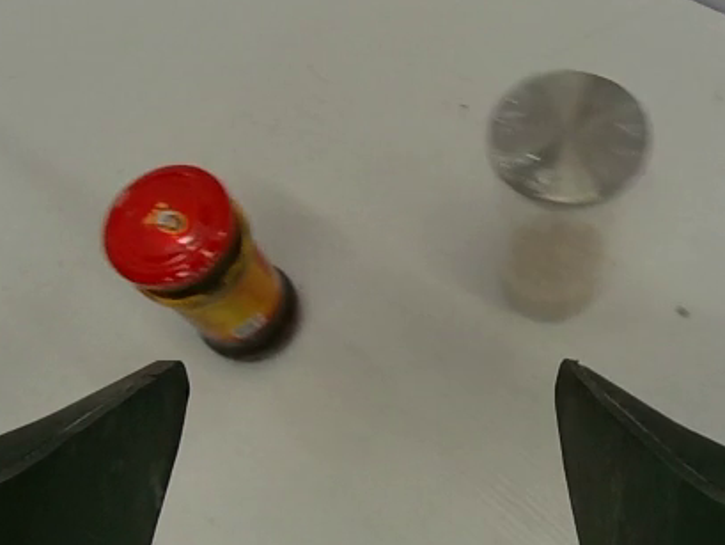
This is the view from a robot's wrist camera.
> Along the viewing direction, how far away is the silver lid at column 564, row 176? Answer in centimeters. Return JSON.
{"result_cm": 29.2}
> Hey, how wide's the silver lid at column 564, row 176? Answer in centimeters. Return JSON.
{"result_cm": 6.7}
